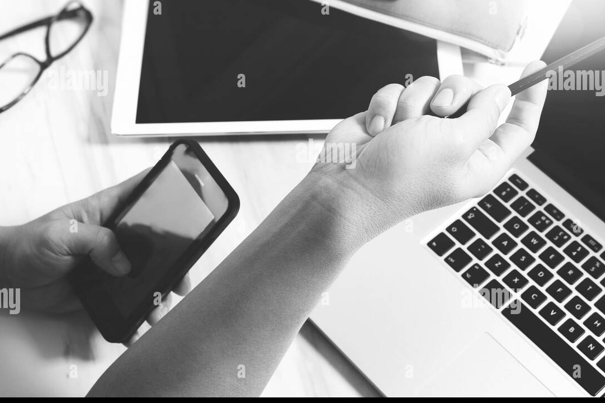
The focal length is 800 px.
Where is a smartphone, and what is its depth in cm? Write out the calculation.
Position in the image: (158, 238)
Edges: (97, 326), (210, 161)
Apparent span = sqrt((210 - 97)**2 + (326 - 161)**2) = 200 px
True span ~ 13.3 cm
Distance from the camera = focal length * true span / apparent span = 800 * 13.3 / 200 = 53.2 cm
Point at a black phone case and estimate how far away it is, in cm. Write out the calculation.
Position in the image: (185, 263)
Edges: (96, 327), (214, 164)
Apparent span = sqrt((214 - 96)**2 + (327 - 164)**2) = 201 px
True span ~ 13.1 cm
Distance from the camera = focal length * true span / apparent span = 800 * 13.1 / 201 = 52.1 cm
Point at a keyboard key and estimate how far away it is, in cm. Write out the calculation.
Position in the image: (556, 348)
Edges: (508, 307), (602, 388)
Apparent span = sqrt((602 - 508)**2 + (388 - 307)**2) = 124 px
True span ~ 8.1 cm
Distance from the camera = focal length * true span / apparent span = 800 * 8.1 / 124 = 52.3 cm
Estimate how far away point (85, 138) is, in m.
0.61
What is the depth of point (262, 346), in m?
0.47
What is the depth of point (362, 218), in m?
0.48
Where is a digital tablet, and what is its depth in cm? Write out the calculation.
Position in the image: (248, 58)
Edges: (120, 50), (452, 61)
Apparent span = sqrt((452 - 120)**2 + (61 - 50)**2) = 332 px
True span ~ 25.6 cm
Distance from the camera = focal length * true span / apparent span = 800 * 25.6 / 332 = 61.7 cm
